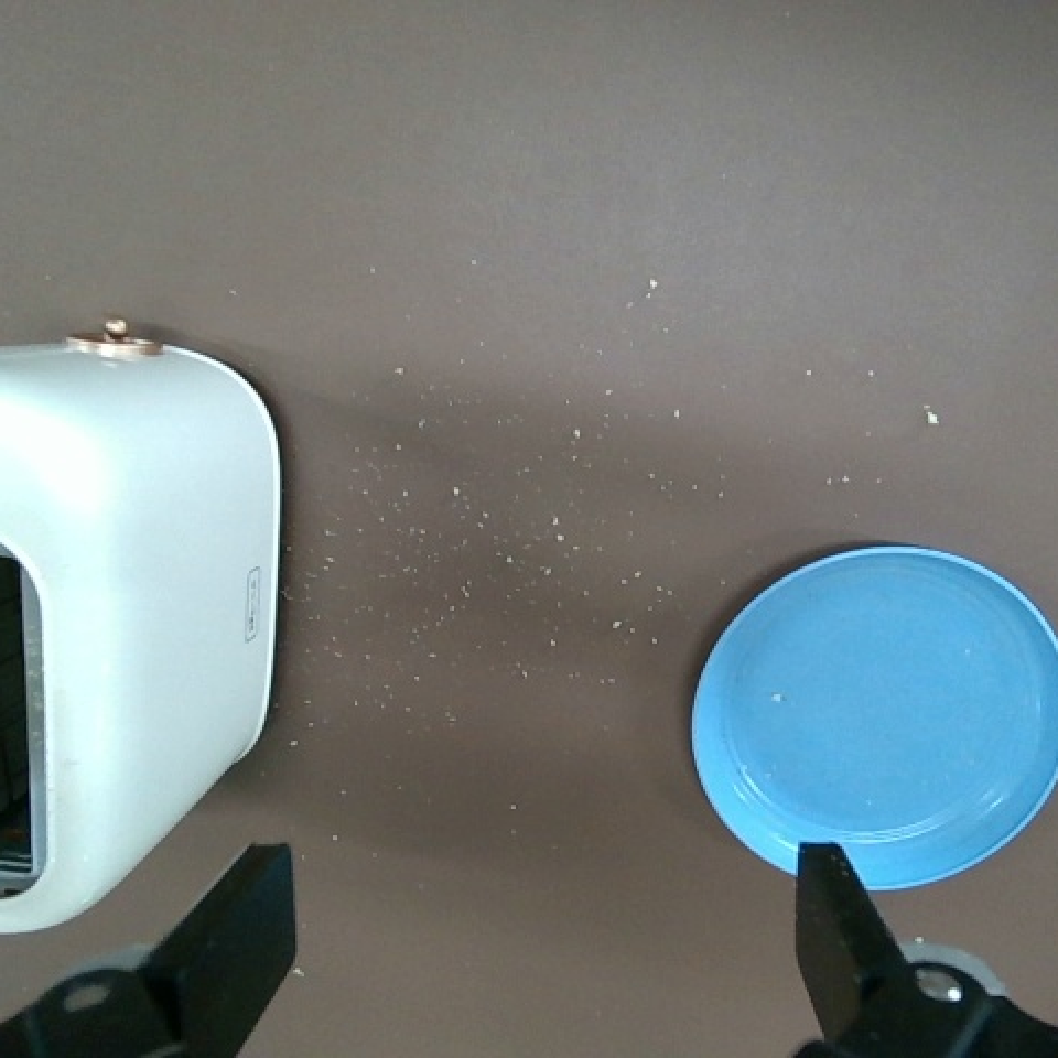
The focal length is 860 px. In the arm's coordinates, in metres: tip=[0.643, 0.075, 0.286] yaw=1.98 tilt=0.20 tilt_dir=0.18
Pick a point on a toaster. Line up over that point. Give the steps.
Toaster: pixel (78, 629)
Where the gripper would land: (606, 502)
Error right in the picture ≈ -0.179 m
Error up in the picture ≈ -0.003 m
Picture right, in the arm's axes = (cos(yaw), sin(yaw)) = (cos(1.98), sin(1.98)) = (-0.398, 0.917)
Picture up, in the arm's axes = (-sin(yaw), cos(yaw)) = (-0.917, -0.398)
Move = error right × picture right + error up × picture up = -0.179 × (-0.398, 0.917) + (-0.003) × (-0.917, -0.398) = (0.074, -0.163) m
New position = tip + move = (0.643, 0.075) + (0.074, -0.163) = (0.717, -0.088) m
Length of the move = √(0.074² + (-0.163)²) = 0.179 m
Lined up before moving (within 0.02 m)? 0.179 ≥ 0.02, so no
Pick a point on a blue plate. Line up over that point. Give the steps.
Blue plate: pixel (882, 715)
Where the gripper would land: (606, 502)
Error right in the picture ≈ 0.148 m
Error up in the picture ≈ -0.118 m
Picture right, in the arm's axes = (cos(yaw), sin(yaw)) = (cos(1.98), sin(1.98)) = (-0.398, 0.917)
Picture up, in the arm's axes = (-sin(yaw), cos(yaw)) = (-0.917, -0.398)
Move = error right × picture right + error up × picture up = 0.148 × (-0.398, 0.917) + (-0.118) × (-0.917, -0.398) = (0.049, 0.183) m
New position = tip + move = (0.643, 0.075) + (0.049, 0.183) = (0.692, 0.258) m
Length of the move = √(0.049² + 0.183²) = 0.189 m
Lined up before moving (within 0.02 m)? 0.189 ≥ 0.02, so no
